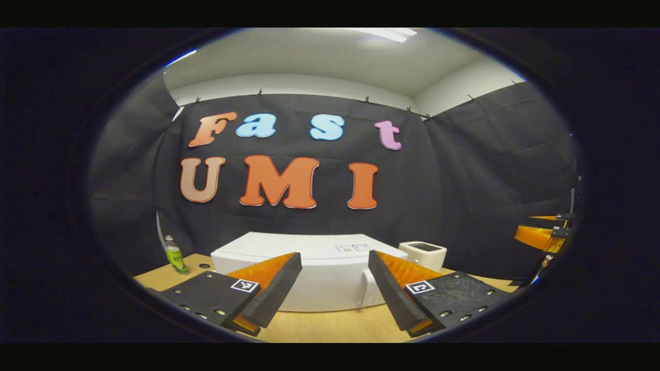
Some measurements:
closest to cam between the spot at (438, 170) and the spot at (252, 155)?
From the camera's viewpoint, the closer of the spot at (438, 170) and the spot at (252, 155) is the spot at (252, 155).
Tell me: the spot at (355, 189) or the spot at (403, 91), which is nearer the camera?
Looking at the spot at (355, 189) and the spot at (403, 91), what sits nearer the lens is the spot at (355, 189).
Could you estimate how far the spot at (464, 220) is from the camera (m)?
The spot at (464, 220) sits 0.895 meters from the camera.
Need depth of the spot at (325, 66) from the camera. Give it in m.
The distance between the lens and the spot at (325, 66) is 1.645 meters.
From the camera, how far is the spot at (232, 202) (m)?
The camera sees the spot at (232, 202) at a depth of 0.764 meters.
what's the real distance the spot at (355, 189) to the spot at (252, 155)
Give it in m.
The straight-line distance between the spot at (355, 189) and the spot at (252, 155) is 0.639 meters.
